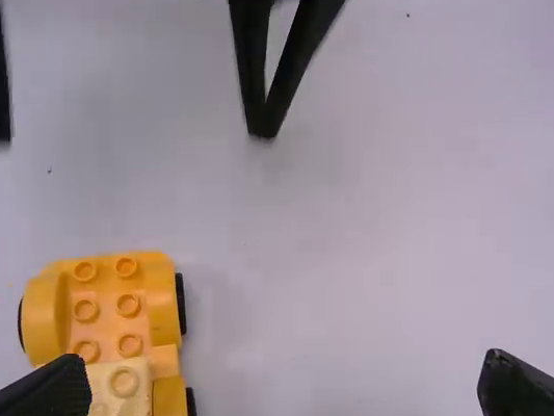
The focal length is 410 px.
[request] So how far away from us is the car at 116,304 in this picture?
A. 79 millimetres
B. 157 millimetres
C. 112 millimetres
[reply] B
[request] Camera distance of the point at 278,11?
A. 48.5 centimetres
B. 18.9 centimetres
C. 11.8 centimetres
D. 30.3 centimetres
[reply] D
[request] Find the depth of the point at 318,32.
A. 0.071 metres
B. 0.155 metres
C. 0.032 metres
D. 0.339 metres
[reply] B
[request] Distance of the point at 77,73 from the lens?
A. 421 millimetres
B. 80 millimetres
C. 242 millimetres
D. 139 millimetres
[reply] C
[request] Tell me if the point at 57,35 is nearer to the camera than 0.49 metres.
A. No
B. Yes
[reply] B
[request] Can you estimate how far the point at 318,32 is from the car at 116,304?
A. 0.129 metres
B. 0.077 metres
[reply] A
